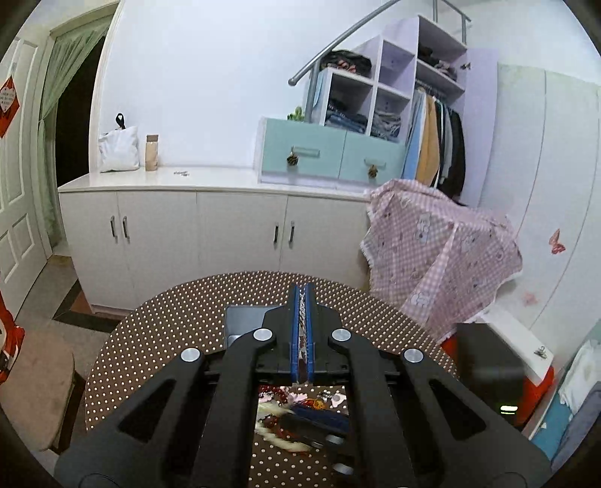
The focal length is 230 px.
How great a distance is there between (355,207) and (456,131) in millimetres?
815

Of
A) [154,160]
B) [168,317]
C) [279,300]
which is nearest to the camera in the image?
[168,317]

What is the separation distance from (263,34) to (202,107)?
0.56 metres

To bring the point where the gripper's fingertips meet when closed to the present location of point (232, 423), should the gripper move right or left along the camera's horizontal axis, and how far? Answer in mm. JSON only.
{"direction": "left", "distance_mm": 16}

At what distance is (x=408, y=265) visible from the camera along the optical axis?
2.853 ft

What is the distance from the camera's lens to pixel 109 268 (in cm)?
82.6

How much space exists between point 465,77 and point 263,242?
5.394ft

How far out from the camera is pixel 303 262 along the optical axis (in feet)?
3.57

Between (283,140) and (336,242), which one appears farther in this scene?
(336,242)

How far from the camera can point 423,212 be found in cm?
82.8

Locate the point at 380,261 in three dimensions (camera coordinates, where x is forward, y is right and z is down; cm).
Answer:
(106.3, 37.2, 14.0)

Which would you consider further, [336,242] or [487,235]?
[336,242]

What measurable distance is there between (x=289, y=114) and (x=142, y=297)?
1.27 m

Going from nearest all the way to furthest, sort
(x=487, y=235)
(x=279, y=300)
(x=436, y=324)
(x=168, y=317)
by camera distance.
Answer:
(x=168, y=317) → (x=279, y=300) → (x=487, y=235) → (x=436, y=324)

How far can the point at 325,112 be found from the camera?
942 millimetres

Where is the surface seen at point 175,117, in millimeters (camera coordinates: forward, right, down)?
(1036, -700, -634)

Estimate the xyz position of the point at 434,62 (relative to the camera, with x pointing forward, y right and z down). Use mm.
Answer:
(973, 820, -1051)

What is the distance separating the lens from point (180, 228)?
86.7cm

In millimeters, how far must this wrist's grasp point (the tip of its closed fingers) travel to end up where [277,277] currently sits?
359

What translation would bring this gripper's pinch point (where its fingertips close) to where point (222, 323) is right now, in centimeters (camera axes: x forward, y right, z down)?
(20.7, -12.6, 11.0)

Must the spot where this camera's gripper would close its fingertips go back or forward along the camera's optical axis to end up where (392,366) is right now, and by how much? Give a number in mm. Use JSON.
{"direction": "back", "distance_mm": 65}

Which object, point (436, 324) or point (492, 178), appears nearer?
point (436, 324)

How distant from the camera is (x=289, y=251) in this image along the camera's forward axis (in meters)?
1.04

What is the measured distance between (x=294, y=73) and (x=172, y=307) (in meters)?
1.31

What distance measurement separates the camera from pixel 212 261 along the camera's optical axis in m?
0.96

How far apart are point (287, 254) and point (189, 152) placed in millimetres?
791

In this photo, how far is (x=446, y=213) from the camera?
0.79 m
